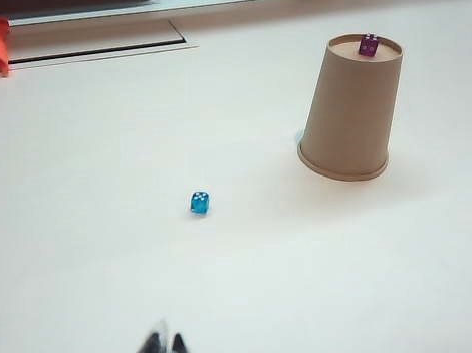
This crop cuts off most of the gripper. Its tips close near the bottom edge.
Q: does the tool need to go right to center on the small purple dice seen at x=368, y=45
Return a boolean.
A: true
Q: 63 cm forward along the gripper axis — would that still leave it short of the small purple dice seen at x=368, y=45? Return a boolean.
A: false
